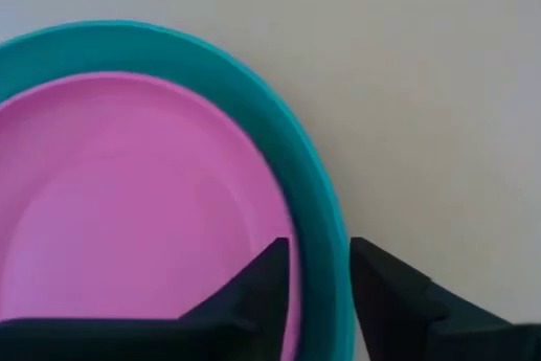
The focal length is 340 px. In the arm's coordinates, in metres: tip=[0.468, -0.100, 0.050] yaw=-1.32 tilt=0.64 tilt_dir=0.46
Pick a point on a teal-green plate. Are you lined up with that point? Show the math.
Teal-green plate: at (320, 210)
Spot straight below the gripper: (321, 257)
Offset right in the picture: about 0.001 m
Offset up in the picture: about 0.016 m
Picture right, in the arm's axes = (cos(yaw), sin(yaw)) = (cos(-1.32), sin(-1.32)) = (0.248, -0.969)
Picture up, in the arm's axes = (-sin(yaw), cos(yaw)) = (0.969, 0.248)
Move = offset right * picture right + offset up * picture up = 0.001 * (0.248, -0.969) + 0.016 * (0.969, 0.248) = (0.016, 0.003) m
Goal = tip + move = (0.468, -0.100) + (0.016, 0.003) = (0.484, -0.097) m
Length of the move = sqrt(0.016^2 + 0.003^2) = 0.016 m
Lined up (within 0.02 m)? 0.016 < 0.02, so yes
